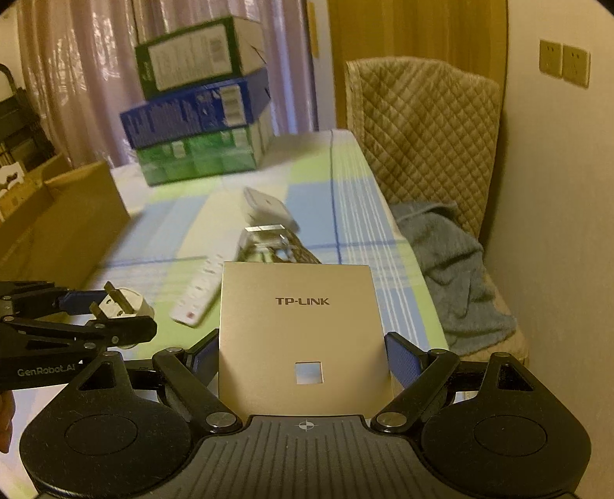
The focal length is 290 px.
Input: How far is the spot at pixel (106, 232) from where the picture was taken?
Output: I'd say 0.416 metres.
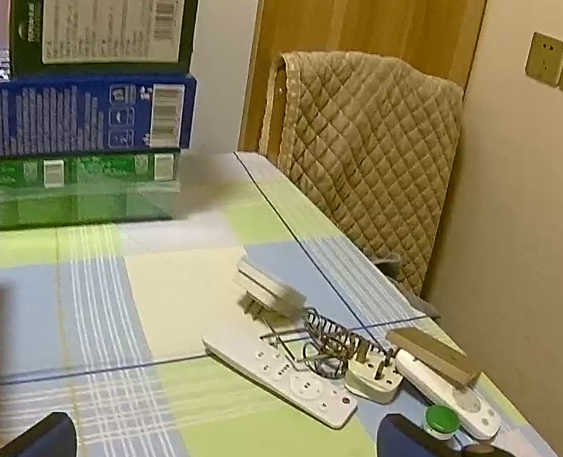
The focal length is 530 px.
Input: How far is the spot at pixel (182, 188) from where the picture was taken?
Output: I'd say 0.758 metres.
